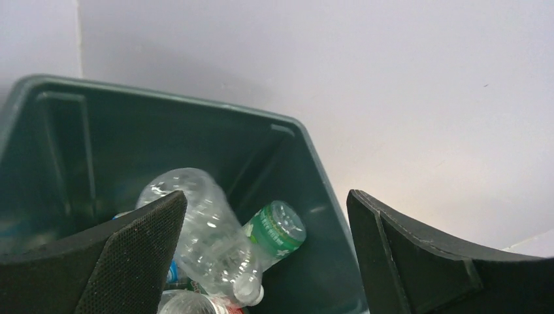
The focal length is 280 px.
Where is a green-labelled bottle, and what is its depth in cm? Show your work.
Position in the image: (279, 229)
Edge pixels: (259, 210), (294, 250)
Size in pixels = √((294 - 259)² + (250 - 210)²) = 53 px
Physical size ≈ 6.2 cm
Distance from the camera = focal length × physical size / size in pixels = 280 × 6.2 / 53 = 32.8 cm
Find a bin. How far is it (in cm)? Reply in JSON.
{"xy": [130, 131], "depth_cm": 33.6}
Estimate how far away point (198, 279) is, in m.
0.286
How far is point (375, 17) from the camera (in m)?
0.367
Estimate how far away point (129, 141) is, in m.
0.347
